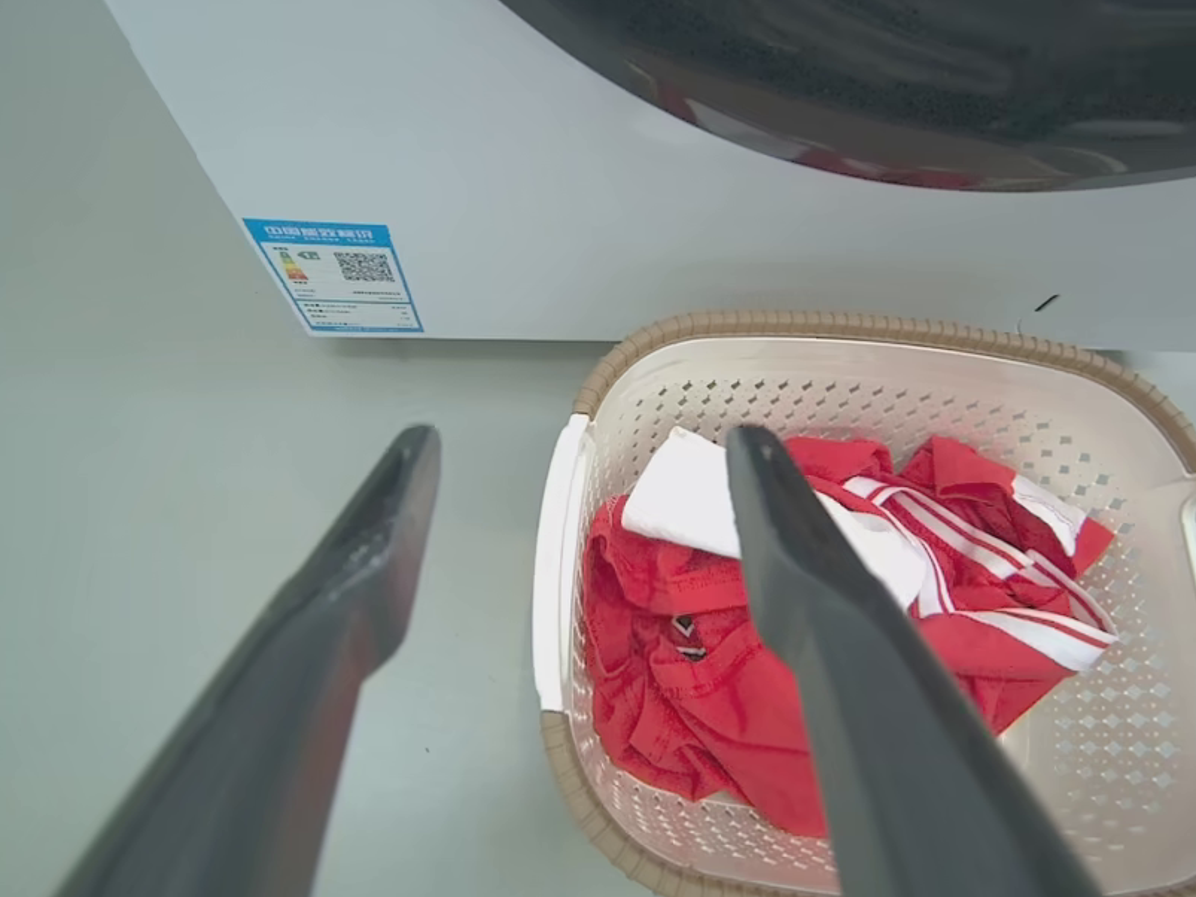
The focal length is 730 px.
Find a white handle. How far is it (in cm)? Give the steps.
Location: (554, 565)
Endpoints: (541, 708), (575, 415)
Size in pixels = sqrt((575 - 541)^2 + (708 - 415)^2) = 295 px
Real size ≈ 11.8 cm
Depth = focal length * real size / size in pixels = 730 * 11.8 / 295 = 29.2 cm
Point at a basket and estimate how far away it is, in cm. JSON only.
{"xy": [1156, 774], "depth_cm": 31.0}
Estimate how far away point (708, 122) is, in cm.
24.8
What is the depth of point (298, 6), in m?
0.251
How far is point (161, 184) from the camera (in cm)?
53.5
